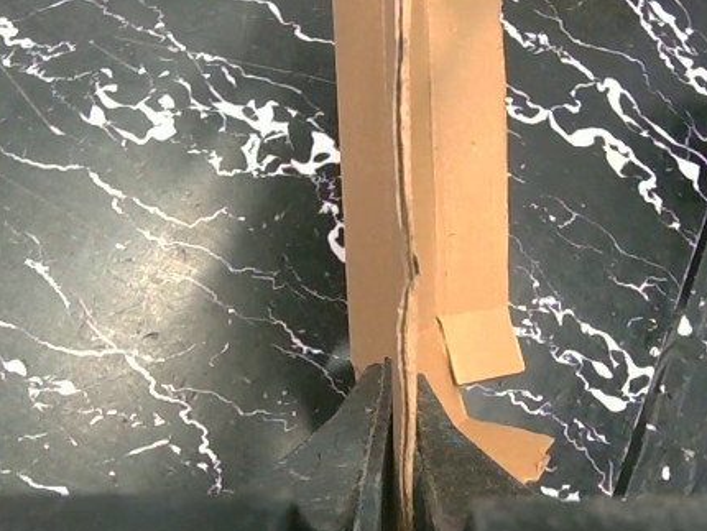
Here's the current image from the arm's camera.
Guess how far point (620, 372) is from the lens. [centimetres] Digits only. 37.5
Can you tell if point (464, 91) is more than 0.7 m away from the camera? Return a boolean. false
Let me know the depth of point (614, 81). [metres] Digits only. 0.430
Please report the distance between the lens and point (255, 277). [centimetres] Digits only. 32.8
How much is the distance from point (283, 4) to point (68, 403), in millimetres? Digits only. 238
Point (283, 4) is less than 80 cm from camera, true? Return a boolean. true
